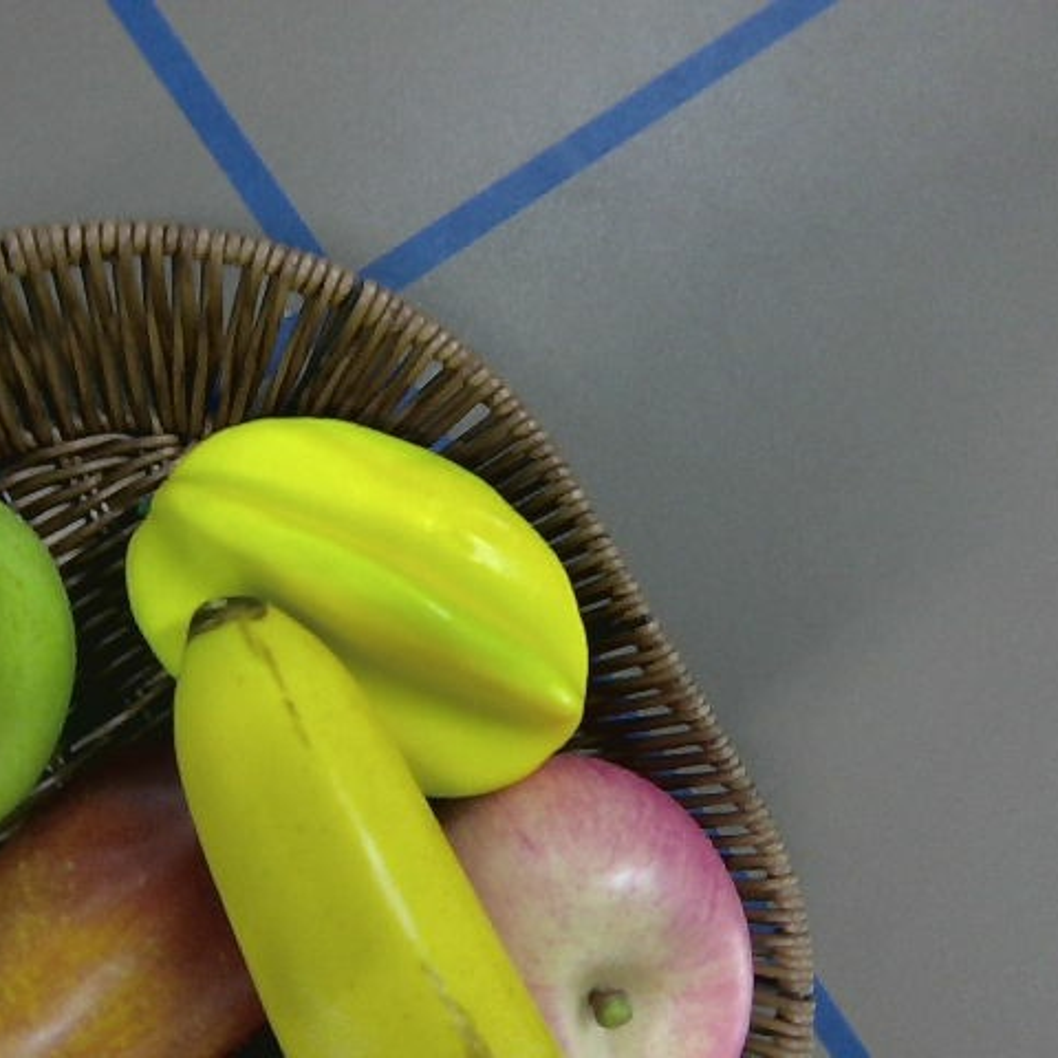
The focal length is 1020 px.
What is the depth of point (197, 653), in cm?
17.3
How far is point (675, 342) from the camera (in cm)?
27.9
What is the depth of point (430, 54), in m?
0.261
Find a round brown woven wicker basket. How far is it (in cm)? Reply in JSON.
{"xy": [42, 364], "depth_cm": 22.7}
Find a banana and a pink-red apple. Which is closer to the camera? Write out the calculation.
Banana: at (371, 946), depth ≈ 14.7 cm
Pink-red apple: at (607, 891), depth ≈ 19.5 cm
Depths: 14.7 < 19.5
Answer: banana
